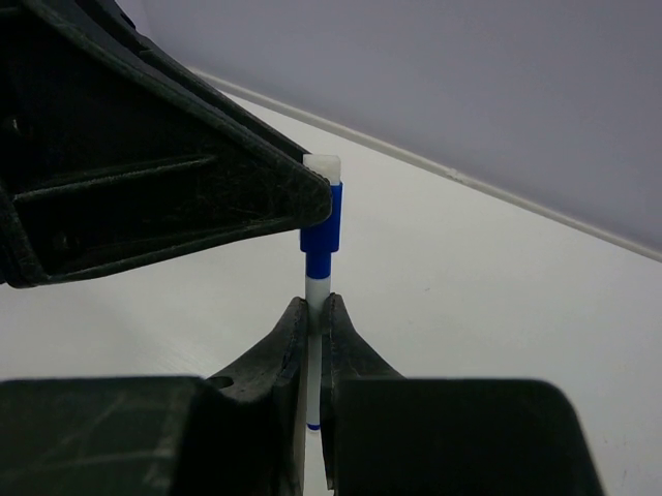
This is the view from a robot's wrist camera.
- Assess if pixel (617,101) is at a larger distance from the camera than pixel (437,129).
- no
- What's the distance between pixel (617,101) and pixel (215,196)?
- 0.498 m
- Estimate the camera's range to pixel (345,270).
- 0.525 m
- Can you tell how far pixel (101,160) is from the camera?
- 0.100 m
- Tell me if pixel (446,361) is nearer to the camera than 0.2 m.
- no
